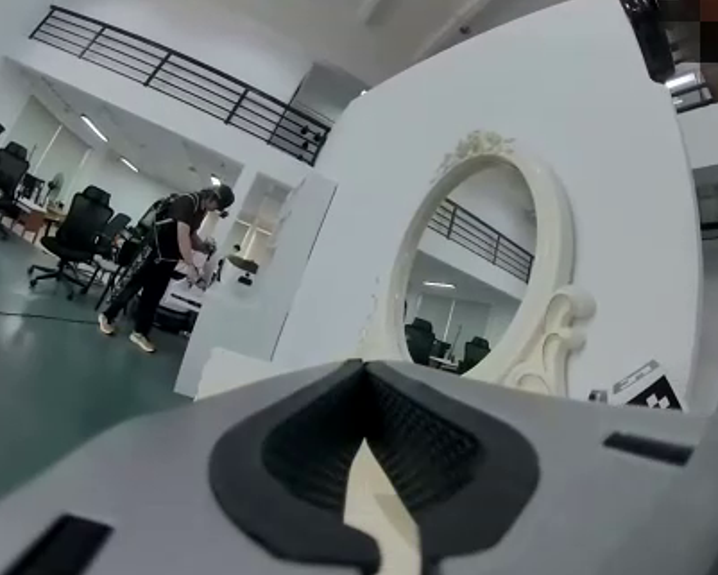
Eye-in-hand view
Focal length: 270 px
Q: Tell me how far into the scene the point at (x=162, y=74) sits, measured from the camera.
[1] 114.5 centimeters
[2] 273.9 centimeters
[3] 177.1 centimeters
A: [2] 273.9 centimeters
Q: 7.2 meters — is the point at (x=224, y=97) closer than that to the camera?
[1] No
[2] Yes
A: [2] Yes
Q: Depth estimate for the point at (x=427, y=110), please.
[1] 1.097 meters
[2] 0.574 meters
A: [1] 1.097 meters
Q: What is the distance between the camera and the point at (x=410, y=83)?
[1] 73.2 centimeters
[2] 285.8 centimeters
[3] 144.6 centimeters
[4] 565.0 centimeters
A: [3] 144.6 centimeters
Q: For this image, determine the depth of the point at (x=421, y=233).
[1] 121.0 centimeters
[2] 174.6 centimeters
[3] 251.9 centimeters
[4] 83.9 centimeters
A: [4] 83.9 centimeters
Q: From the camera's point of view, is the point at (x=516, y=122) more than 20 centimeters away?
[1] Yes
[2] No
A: [1] Yes
